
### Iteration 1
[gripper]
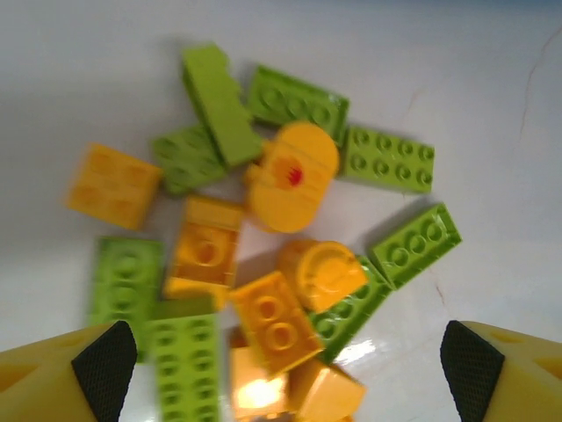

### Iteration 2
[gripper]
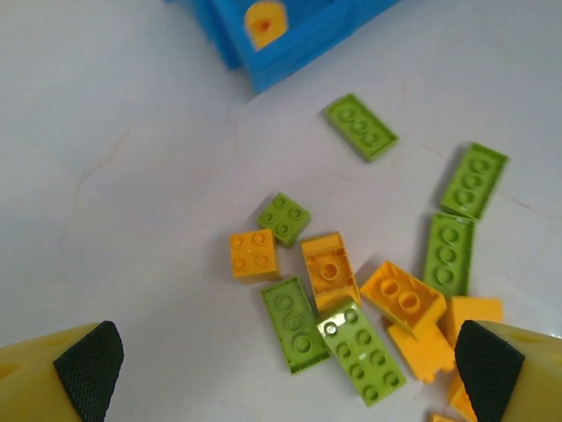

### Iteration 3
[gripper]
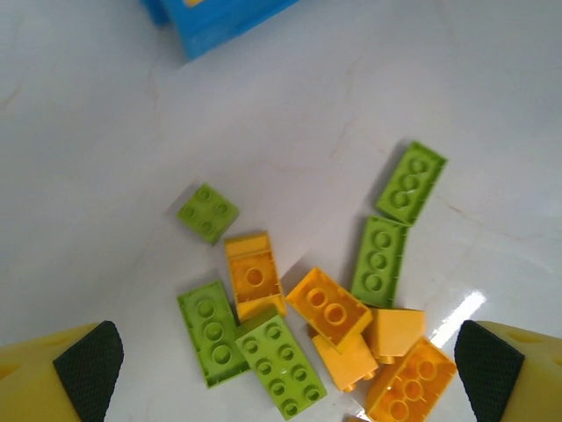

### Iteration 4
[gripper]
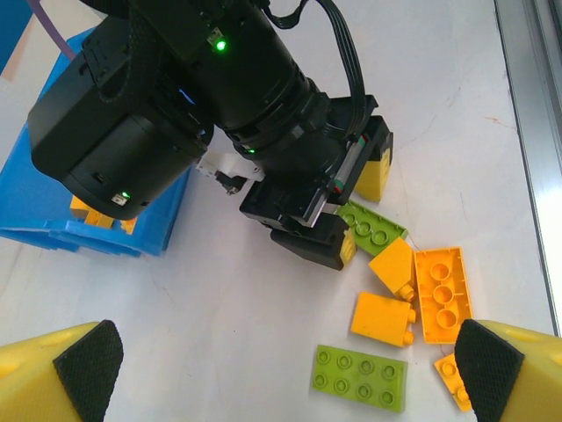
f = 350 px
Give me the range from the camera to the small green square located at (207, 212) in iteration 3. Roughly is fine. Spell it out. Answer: Ten inches.
